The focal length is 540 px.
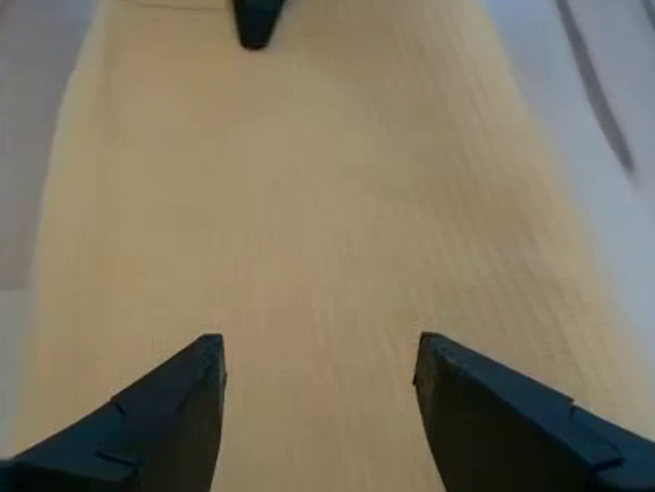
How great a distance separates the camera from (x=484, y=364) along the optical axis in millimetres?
92

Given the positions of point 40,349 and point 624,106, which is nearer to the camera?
point 40,349

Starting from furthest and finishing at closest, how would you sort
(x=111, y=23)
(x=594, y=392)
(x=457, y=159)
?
(x=111, y=23) → (x=457, y=159) → (x=594, y=392)

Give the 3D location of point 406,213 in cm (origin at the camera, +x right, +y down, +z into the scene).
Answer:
(2.6, -1.1, 19.1)

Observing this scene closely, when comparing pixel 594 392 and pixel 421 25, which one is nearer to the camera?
pixel 594 392

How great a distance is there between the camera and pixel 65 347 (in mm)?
170

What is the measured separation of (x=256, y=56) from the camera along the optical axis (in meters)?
0.239

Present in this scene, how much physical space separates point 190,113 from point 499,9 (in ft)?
0.461

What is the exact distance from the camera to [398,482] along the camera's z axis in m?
0.146

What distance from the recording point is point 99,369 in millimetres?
166

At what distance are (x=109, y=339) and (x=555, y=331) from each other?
0.460 ft

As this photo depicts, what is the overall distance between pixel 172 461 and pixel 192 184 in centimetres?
14.9

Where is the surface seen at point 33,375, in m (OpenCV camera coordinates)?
(-0.098, 0.043, 0.166)

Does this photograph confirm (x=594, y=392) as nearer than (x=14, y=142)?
Yes

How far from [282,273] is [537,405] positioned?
114mm

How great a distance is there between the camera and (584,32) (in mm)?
240

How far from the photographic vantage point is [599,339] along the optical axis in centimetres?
16.5

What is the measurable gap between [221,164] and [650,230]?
149 mm

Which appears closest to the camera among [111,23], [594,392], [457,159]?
[594,392]

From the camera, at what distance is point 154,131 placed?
0.717 feet

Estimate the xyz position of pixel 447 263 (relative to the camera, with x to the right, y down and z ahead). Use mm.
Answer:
(38, 6, 180)

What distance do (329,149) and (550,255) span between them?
8.5 centimetres

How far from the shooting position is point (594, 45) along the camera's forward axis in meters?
0.235
